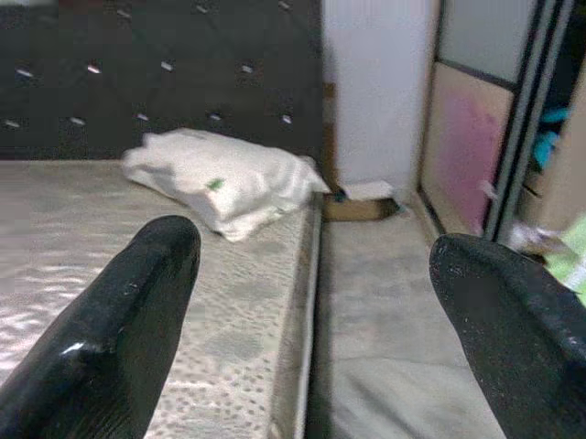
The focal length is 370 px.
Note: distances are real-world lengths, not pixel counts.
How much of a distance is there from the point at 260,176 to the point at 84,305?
89.4 cm

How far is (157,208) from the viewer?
1.063 m

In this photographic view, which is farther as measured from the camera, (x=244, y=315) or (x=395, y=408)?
(x=395, y=408)

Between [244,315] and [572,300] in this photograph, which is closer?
[572,300]

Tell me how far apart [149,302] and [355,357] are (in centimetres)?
107.1

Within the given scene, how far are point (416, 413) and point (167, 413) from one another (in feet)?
2.126

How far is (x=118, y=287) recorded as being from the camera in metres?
0.066

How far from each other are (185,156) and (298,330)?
0.623m

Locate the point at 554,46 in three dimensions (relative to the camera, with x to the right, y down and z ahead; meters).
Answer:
(0.570, -0.379, 0.809)

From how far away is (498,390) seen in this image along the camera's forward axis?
75 mm

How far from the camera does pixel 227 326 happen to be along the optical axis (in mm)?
627

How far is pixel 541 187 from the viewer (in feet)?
3.233

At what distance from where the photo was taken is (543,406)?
63 millimetres

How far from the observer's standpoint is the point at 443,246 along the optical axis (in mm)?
98

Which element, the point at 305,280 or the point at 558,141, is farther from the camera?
the point at 558,141

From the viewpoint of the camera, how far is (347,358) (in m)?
1.049

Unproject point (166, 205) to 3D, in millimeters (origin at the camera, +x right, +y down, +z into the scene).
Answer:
(-374, -41, 1086)

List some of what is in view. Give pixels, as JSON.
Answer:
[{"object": "dark tufted headboard", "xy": [164, 74]}]
